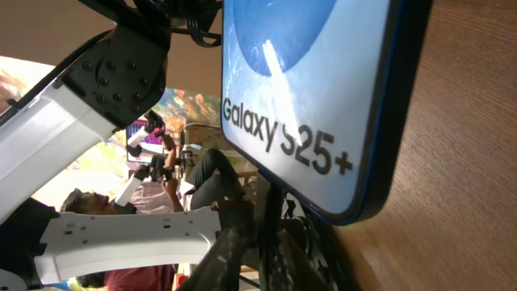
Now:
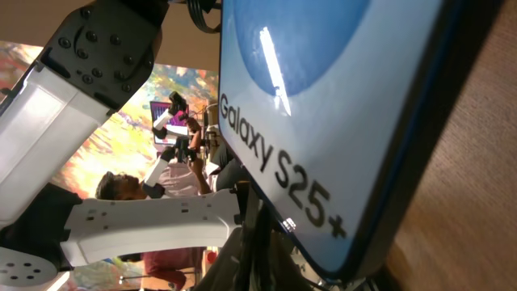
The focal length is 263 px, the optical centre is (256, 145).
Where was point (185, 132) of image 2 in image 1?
[160, 150]
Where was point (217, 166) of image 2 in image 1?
[192, 186]
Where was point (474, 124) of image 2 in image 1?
[428, 151]
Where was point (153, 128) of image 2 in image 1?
[127, 146]
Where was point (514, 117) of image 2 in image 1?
[457, 146]
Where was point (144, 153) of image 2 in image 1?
[115, 170]
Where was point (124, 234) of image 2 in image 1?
[103, 251]
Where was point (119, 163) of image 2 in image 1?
[86, 181]
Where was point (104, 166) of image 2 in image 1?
[70, 183]
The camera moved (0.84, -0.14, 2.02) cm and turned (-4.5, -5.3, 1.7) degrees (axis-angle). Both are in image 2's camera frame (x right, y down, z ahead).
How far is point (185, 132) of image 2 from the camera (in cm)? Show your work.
In image 1: (160, 150)
Lens distortion: small
With the camera's turn undone = (160, 150) rotated by (4.5, 5.3, -1.7) degrees = (187, 132)
Disparity in x = 187 - 185 = 2 px, too small to triangulate
Depth ≈ 214.1 cm
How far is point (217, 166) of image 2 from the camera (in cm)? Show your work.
In image 1: (192, 186)
Lens distortion: small
With the camera's turn undone = (192, 186) rotated by (4.5, 5.3, -1.7) degrees = (219, 166)
Disparity in x = 219 - 217 = 2 px, too small to triangulate
Depth ≈ 186.3 cm
